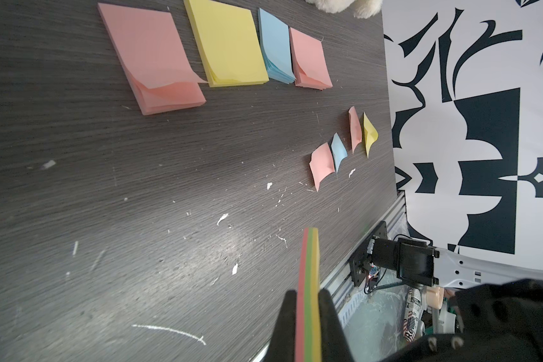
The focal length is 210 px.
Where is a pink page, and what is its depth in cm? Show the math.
Pixel: (163, 80)
Endpoints: (122, 65), (180, 41)
Apparent span = sqrt((180 - 122)^2 + (65 - 41)^2) = 63 px
Actual span ≈ 5.4 cm
Depth = focal length * actual span / apparent span = 210 * 5.4 / 63 = 18.0 cm
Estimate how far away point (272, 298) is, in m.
0.294
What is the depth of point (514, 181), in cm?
57.3
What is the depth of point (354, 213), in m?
0.478
